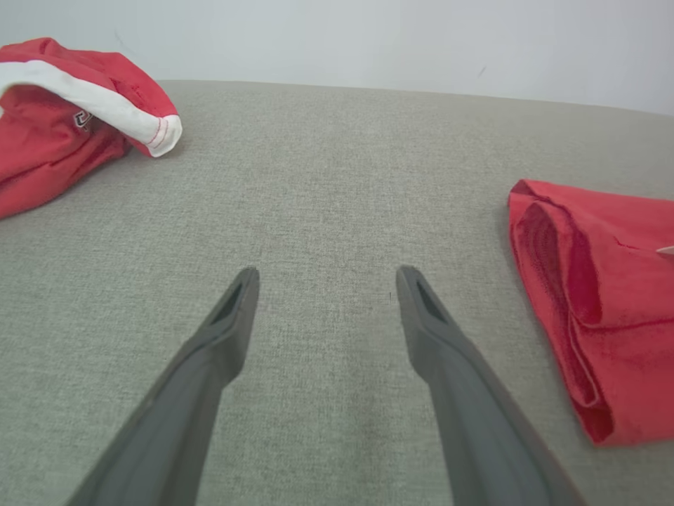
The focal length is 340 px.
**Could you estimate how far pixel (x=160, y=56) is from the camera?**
55.9 cm or so.

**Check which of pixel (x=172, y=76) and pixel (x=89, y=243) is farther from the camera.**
I'd go with pixel (x=172, y=76).

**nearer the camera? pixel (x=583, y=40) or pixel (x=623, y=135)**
The nearer one is pixel (x=623, y=135).

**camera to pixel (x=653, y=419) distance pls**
Approximately 14.1 cm.

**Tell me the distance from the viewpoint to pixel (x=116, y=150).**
Its depth is about 24.7 cm.

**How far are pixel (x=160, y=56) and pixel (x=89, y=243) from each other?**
50.9 cm or so.

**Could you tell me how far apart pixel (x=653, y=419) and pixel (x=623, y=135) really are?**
I'd say 30.5 cm.

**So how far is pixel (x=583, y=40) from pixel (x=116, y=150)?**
roughly 68.9 cm

